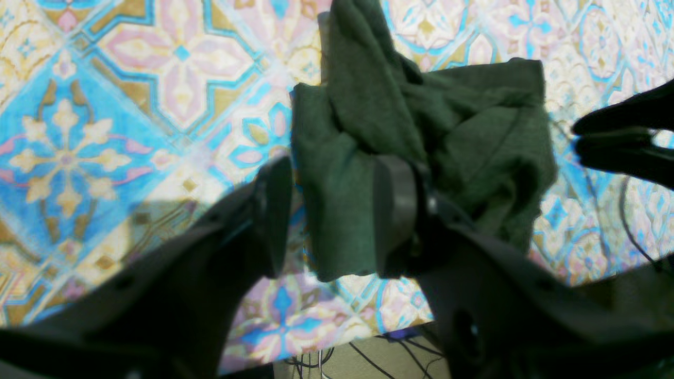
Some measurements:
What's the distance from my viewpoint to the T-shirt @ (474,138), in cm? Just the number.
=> 21.3
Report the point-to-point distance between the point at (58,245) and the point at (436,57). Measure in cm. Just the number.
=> 30.1
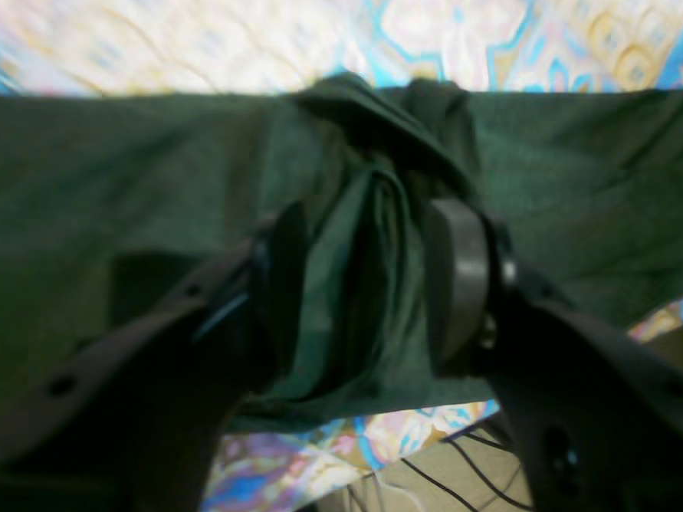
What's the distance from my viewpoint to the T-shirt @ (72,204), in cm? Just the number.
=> 17.1
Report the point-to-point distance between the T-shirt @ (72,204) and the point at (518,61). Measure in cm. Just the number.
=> 22.3
